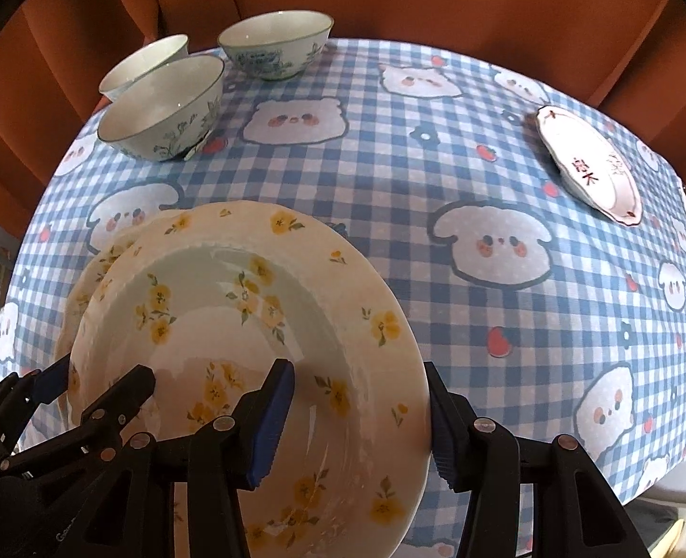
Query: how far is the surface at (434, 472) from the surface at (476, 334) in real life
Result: 99 millimetres
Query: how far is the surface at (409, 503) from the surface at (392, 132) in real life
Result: 275 millimetres
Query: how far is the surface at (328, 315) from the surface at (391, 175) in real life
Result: 163 millimetres
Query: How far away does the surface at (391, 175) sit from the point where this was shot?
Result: 229 millimetres
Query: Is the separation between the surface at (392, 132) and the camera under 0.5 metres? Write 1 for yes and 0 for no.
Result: 1
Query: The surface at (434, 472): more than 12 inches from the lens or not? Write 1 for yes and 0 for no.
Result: 0
